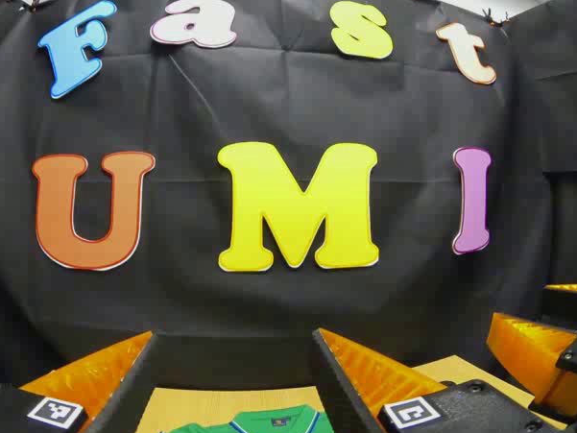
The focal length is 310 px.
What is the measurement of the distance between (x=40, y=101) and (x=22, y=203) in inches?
12.19

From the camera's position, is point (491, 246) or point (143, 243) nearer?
point (143, 243)

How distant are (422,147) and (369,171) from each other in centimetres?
18.3

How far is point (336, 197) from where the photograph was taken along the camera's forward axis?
62.3cm

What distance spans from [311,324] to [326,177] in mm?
350

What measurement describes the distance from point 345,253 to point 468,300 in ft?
1.355

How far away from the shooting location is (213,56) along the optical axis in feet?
2.006

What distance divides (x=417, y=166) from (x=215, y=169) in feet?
1.512

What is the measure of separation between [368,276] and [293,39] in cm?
66.3

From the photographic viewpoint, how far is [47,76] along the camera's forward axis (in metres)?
0.547

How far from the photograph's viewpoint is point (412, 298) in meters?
0.651

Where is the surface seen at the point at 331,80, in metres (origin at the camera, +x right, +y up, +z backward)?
(0.114, 0.367, -0.664)

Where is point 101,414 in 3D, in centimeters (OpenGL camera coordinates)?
(-5.3, -7.0, -6.1)

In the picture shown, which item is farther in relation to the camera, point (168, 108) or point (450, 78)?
point (450, 78)

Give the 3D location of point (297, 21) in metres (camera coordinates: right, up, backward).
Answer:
(0.046, 0.584, -0.662)

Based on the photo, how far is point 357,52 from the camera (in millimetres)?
694

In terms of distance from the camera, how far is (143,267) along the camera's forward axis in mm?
558

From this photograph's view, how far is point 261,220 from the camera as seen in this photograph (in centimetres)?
59.8

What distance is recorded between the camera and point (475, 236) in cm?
67.4

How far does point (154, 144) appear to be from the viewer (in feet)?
1.930

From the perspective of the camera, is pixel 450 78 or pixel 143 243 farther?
pixel 450 78
